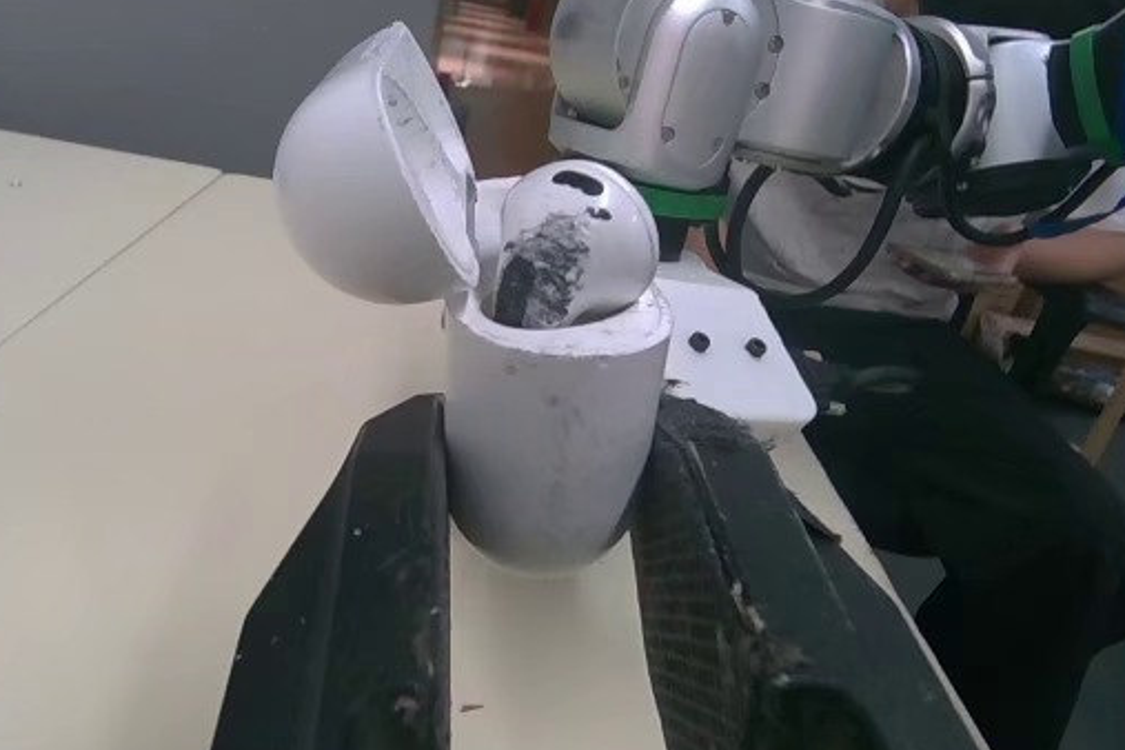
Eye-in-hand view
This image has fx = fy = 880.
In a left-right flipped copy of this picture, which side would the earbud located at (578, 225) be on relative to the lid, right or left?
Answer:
Left
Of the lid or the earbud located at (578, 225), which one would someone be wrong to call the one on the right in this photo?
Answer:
The lid
